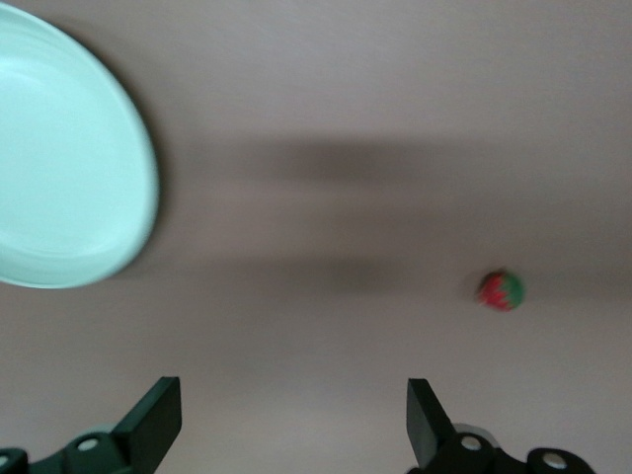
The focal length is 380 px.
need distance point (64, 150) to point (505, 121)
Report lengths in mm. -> Approx. 324 millimetres
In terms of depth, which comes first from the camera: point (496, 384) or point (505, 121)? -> Point (505, 121)
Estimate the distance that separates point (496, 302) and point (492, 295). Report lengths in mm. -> Approx. 6 millimetres
